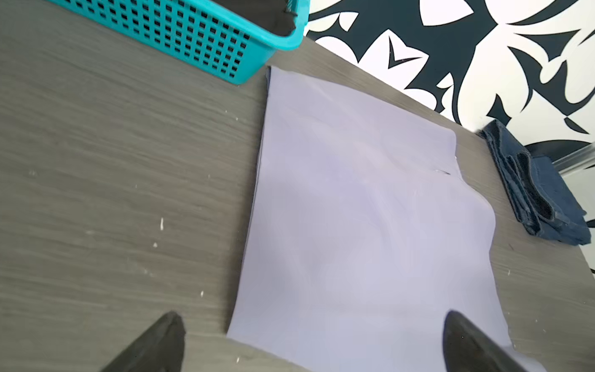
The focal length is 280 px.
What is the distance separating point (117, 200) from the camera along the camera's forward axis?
249mm

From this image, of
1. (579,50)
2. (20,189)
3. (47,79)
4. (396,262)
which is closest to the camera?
(20,189)

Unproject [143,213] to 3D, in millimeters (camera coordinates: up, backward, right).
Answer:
(-22, -254, -134)

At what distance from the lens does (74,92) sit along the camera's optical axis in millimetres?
270

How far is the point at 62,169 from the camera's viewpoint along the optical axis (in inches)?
9.47

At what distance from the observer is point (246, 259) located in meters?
0.278

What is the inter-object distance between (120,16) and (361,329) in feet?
1.301

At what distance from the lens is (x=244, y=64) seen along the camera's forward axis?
326 millimetres

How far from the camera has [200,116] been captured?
32.2 centimetres

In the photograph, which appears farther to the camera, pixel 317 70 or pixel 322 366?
pixel 317 70

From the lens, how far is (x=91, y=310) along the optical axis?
213 millimetres

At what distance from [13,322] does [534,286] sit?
2.193 feet

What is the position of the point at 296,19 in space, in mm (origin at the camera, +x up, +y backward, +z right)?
(174, -306, 0)

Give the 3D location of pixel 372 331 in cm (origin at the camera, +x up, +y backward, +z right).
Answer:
(-14.4, -30.6, 8.0)

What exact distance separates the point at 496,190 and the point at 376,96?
31.5cm

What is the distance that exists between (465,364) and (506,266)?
1.642 ft

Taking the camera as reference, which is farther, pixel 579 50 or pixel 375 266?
pixel 579 50

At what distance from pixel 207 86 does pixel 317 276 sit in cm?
24.6

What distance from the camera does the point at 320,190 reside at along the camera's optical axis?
14.01 inches

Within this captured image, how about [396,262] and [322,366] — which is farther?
[396,262]

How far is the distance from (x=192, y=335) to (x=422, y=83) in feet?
1.975

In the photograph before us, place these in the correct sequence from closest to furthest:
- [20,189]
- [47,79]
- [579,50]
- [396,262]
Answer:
[20,189], [47,79], [396,262], [579,50]

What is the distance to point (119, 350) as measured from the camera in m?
0.211
